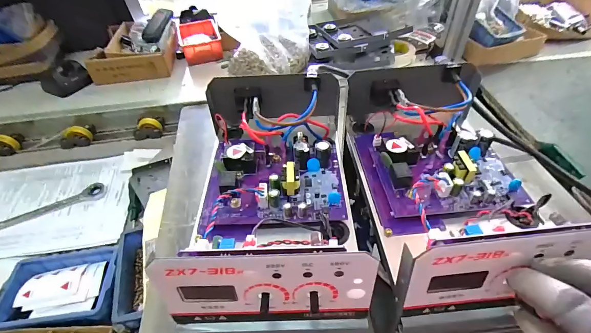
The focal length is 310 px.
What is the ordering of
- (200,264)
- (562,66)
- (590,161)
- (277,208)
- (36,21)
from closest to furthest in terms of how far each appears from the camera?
(200,264) < (277,208) < (590,161) < (562,66) < (36,21)

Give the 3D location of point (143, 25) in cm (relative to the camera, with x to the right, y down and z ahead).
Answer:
(-40.1, -37.2, 82.9)

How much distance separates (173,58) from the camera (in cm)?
78.5

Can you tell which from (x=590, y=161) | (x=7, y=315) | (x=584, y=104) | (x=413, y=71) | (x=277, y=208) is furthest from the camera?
(x=584, y=104)

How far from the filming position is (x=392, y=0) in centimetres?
82.4

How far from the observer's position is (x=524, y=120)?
1.828 feet

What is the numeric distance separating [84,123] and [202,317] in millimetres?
604

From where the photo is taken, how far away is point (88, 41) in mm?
1021

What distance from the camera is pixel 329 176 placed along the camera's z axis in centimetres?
31.5

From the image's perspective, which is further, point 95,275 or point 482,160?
point 95,275

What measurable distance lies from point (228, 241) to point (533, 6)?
109.2cm

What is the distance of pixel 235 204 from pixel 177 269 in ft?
0.33

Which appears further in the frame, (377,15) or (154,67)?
(377,15)

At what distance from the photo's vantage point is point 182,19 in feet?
3.07

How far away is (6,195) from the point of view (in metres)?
0.59

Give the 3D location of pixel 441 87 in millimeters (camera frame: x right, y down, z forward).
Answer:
(167, -90, 359)

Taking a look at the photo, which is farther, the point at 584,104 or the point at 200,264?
the point at 584,104

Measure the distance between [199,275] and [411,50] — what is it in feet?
2.29

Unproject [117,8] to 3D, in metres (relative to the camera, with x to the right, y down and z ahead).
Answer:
(-0.464, -0.411, 0.820)

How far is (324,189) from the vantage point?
0.30 m

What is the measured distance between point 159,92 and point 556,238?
728 millimetres

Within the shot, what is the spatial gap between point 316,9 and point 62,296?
947mm

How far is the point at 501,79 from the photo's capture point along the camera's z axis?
668 millimetres
